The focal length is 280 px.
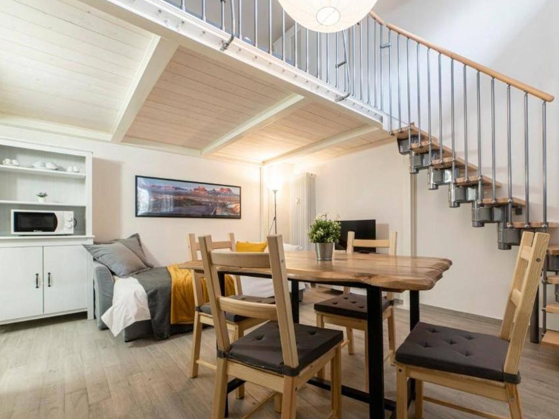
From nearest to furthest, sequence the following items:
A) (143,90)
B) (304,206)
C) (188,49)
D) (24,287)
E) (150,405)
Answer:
(150,405) < (188,49) < (143,90) < (24,287) < (304,206)

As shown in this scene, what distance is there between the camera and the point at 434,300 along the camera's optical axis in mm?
3222

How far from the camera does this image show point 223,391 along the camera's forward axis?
1193 mm

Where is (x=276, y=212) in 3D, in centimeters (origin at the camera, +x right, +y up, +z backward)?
(-2, -6, -529)

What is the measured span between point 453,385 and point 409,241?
2.59 m

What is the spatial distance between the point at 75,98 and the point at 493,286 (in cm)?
468

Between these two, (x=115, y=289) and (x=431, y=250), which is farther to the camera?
(x=431, y=250)

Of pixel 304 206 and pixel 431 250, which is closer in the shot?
pixel 431 250

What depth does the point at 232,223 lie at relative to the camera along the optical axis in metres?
4.97

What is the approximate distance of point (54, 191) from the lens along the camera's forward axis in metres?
3.55

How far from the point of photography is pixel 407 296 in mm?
3456

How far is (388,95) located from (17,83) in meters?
3.98

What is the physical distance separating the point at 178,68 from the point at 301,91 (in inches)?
38.6

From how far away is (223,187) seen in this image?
4.85 metres

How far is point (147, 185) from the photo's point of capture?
13.7ft

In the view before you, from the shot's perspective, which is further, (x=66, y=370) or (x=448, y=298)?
(x=448, y=298)

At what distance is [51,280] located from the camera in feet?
10.2

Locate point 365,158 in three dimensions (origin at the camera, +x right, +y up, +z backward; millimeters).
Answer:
(1314, 771, -4090)

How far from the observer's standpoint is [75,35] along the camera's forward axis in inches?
79.3

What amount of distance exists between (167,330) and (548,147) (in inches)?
155

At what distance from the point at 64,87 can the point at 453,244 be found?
428 centimetres

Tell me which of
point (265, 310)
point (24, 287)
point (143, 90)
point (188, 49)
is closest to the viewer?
point (265, 310)

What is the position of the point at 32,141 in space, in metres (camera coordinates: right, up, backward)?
(-2.59, 0.71, -3.16)
